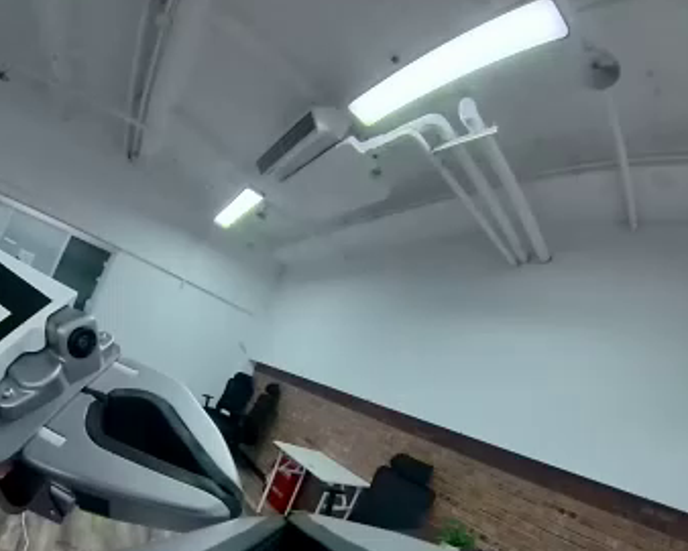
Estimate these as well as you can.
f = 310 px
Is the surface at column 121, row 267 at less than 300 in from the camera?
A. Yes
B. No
A
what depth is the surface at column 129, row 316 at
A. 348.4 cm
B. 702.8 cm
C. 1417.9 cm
A
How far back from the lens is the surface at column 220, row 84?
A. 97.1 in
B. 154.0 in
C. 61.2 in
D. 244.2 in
A
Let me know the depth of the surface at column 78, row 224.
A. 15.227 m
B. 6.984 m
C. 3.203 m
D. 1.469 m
C
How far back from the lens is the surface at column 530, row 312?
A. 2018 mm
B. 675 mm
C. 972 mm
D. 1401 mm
A
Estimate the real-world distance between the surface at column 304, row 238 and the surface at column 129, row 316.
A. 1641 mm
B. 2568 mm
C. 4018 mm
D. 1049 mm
B
